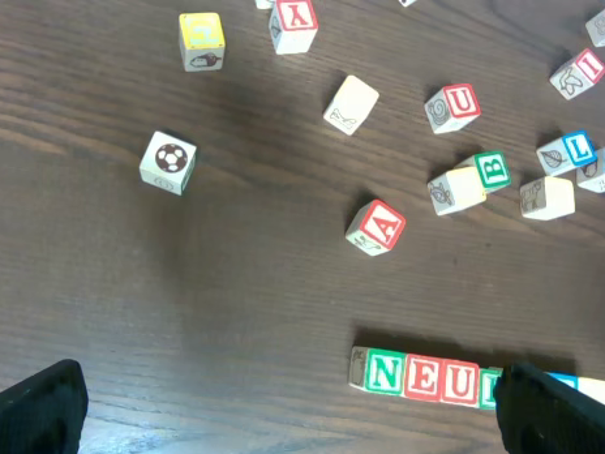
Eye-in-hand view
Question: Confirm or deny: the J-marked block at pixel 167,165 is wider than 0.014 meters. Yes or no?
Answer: Yes

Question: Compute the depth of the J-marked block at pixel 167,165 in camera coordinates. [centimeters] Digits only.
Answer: 28.8

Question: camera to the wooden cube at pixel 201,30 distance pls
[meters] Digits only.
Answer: 0.316

